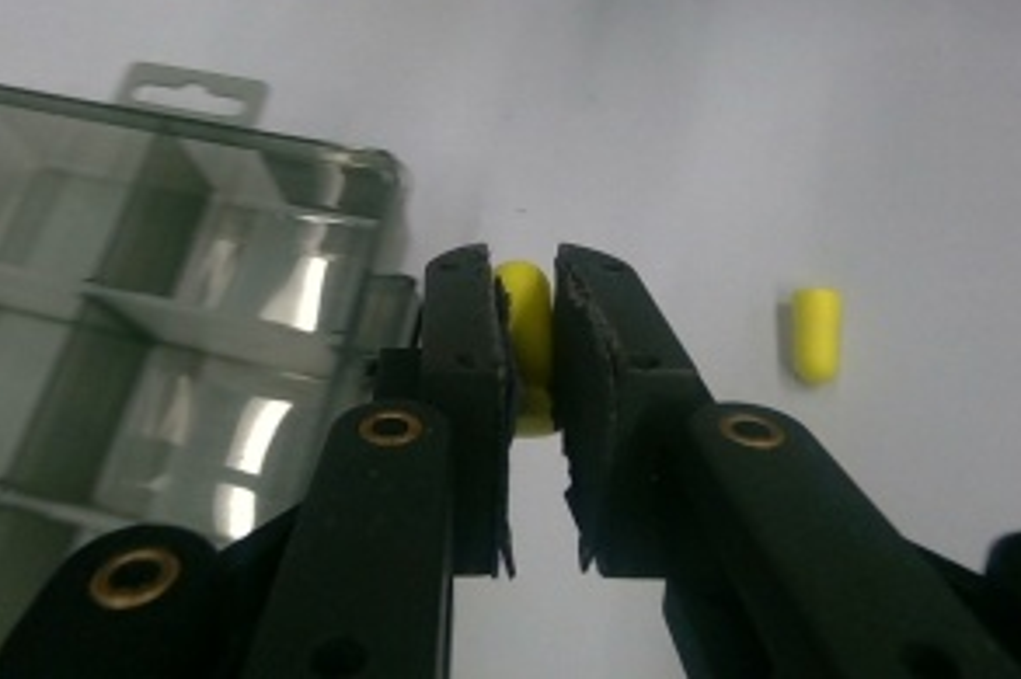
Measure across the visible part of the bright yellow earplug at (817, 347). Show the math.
True size ≈ 2.5 cm
Endpoints: (817, 290), (817, 384)
Size in pixels = 384 - 290 = 94 px
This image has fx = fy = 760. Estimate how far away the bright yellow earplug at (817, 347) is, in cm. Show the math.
Distance from the camera = focal length × true size / size in pixels = 760 × 2.5 / 94 = 20.2 cm
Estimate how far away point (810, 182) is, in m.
0.227
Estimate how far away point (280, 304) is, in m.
0.217
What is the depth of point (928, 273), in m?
0.214
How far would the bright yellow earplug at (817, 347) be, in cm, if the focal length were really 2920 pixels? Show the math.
Distance from the camera = focal length × true size / size in pixels = 2920 × 2.5 / 94 = 77.7 cm
